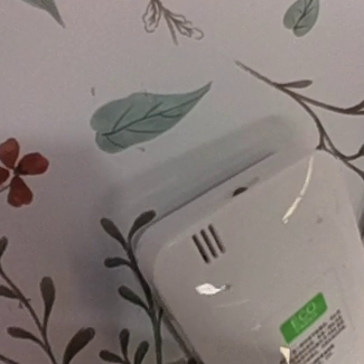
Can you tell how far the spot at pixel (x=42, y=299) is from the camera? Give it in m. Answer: 0.086 m
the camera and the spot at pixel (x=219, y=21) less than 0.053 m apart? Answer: Nope
